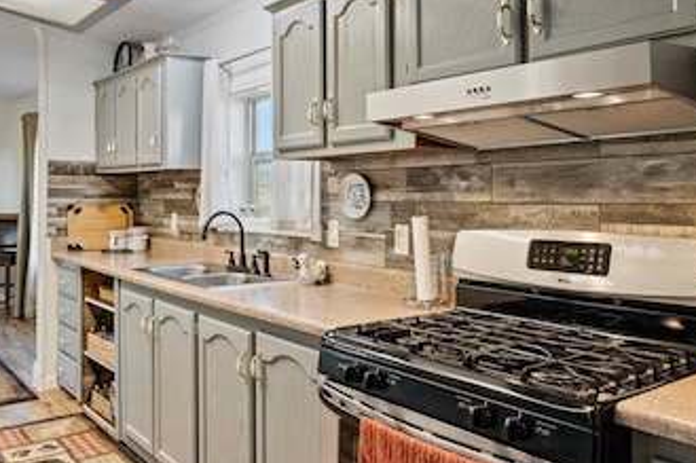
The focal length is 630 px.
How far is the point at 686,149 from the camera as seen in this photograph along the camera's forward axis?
1.74m

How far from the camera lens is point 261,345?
2008mm

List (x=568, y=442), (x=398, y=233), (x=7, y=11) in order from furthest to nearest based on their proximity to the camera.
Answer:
1. (x=7, y=11)
2. (x=398, y=233)
3. (x=568, y=442)

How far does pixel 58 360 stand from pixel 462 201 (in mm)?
2852

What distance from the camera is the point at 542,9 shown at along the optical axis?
1635 mm

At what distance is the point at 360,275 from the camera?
2.61m

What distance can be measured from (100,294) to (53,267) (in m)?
0.79

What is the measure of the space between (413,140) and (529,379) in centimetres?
95

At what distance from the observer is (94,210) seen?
13.1 ft

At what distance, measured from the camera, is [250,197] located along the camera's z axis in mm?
3463

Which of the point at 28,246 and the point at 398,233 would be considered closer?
the point at 398,233

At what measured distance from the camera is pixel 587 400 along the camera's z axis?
119 centimetres

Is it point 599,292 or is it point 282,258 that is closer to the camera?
point 599,292

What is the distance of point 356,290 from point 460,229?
0.50 meters

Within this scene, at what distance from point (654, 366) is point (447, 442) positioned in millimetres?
449

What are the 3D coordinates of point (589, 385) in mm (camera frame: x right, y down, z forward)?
(430, 278, 1256)

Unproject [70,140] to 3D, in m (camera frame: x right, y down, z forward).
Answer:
(-1.87, -0.61, 3.99)

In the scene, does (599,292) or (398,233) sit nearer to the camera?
(599,292)

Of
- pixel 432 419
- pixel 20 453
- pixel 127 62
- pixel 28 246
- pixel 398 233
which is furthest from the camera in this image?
pixel 28 246

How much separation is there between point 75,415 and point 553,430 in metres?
2.97

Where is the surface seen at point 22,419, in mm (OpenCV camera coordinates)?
(-1798, 1037, 3310)

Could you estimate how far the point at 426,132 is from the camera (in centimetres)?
194

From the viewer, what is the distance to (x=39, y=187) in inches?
159
